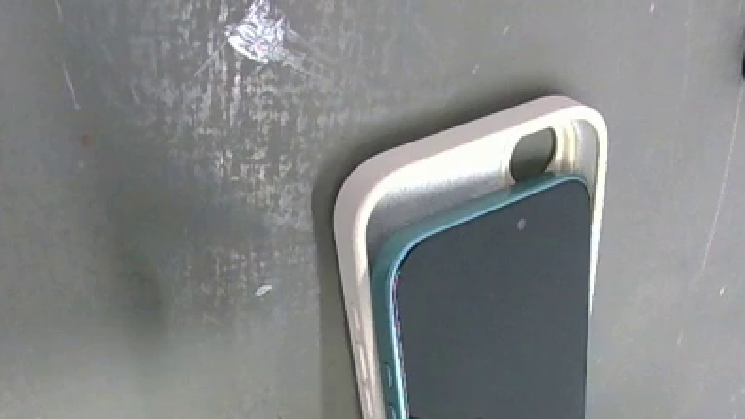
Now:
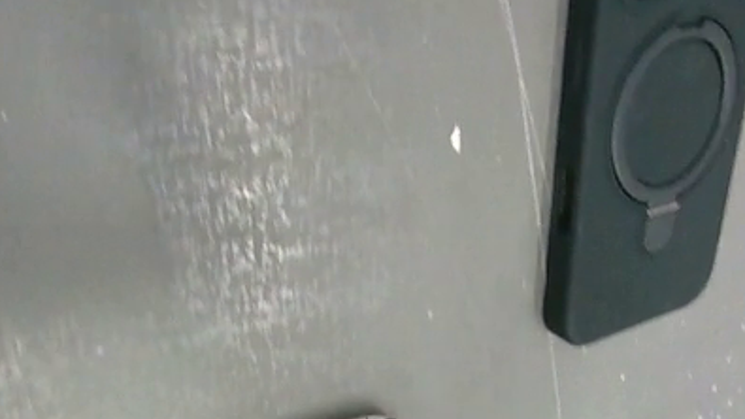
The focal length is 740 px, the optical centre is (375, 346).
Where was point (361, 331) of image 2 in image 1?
[586, 0]
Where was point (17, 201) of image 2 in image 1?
out of view
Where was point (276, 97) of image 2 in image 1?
out of view
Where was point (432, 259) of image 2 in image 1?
out of view
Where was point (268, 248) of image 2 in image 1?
out of view
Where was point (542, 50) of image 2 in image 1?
out of view
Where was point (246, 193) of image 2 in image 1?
out of view
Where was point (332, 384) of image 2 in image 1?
[544, 64]
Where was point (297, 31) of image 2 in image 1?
out of view
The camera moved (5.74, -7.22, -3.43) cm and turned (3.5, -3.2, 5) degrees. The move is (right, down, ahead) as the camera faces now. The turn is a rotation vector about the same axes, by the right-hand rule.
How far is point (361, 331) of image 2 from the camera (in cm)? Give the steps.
Match in image 1: (586, 0)
Lens distortion: small
Without the rotation = (586, 0) rotated by (-3.5, 3.2, -5) degrees = (596, 30)
Shift in y = 30 - 331 = -301 px
Pixels from centre = 30 - 346 = -316 px
Depth = (focal length * move down - pixels from centre * move ahead) / shift = (740 * (-7.22) - (-316) * (-3.43)) / (-301) = (-5342.8 - 1083.88) / (-301) = -6426.68 / (-301) = 21.4 cm
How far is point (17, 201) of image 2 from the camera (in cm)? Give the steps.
Match in image 1: out of view, so can't triangulate
Estimated depth: about 14.9 cm
